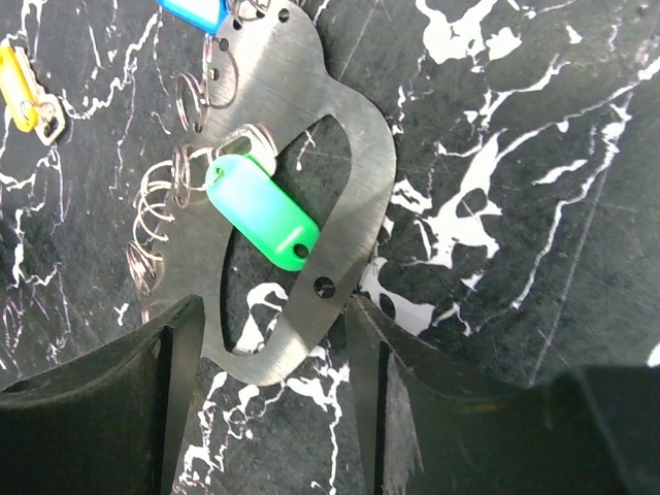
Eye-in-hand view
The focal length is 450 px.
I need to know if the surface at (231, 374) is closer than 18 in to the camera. Yep
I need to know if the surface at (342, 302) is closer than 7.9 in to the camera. Yep
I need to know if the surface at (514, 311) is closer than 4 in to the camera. Nope
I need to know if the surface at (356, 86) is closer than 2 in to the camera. Nope
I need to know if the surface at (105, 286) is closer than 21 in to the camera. Yep
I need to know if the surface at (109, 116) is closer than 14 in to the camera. Yep
